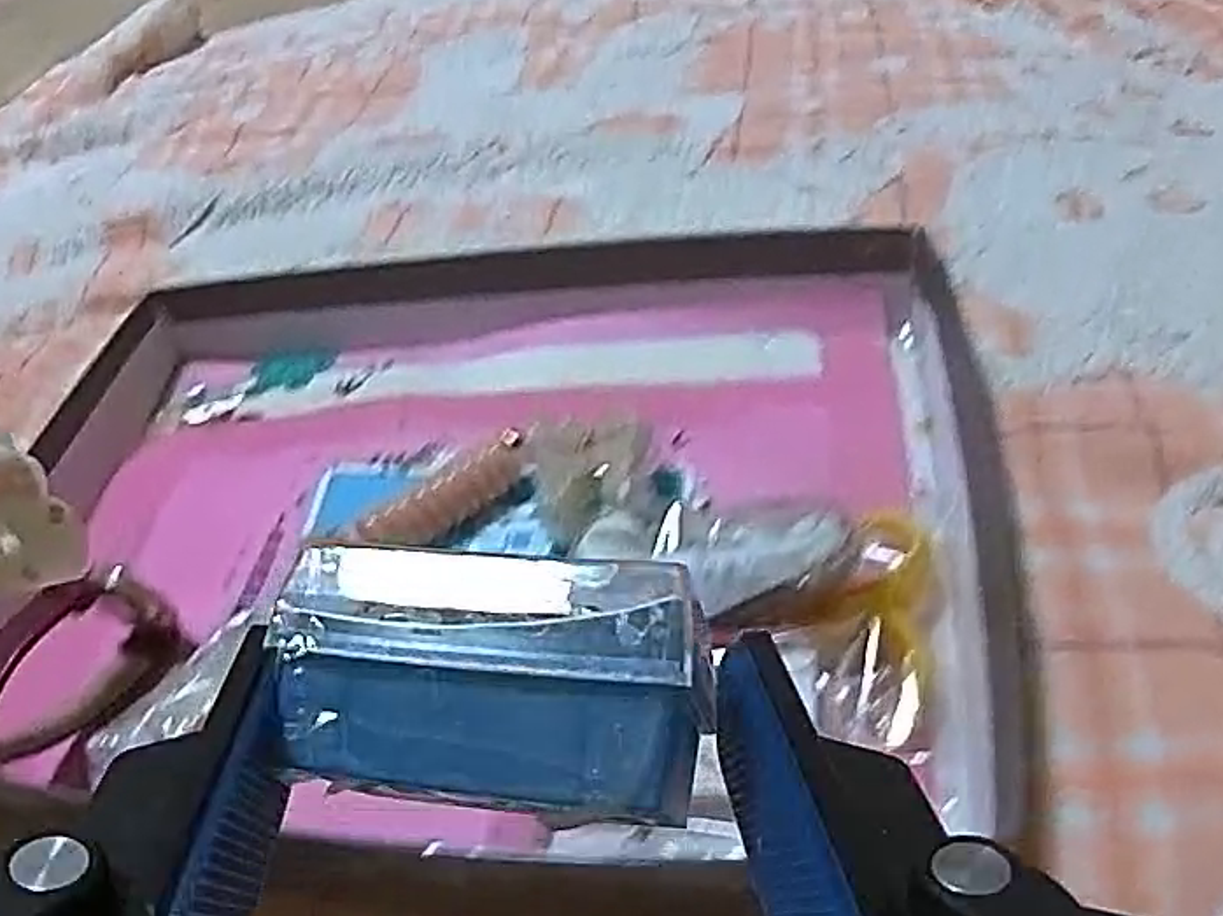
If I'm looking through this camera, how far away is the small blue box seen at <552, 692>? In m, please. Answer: 0.097 meters
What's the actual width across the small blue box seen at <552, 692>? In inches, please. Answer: 1.0 inches
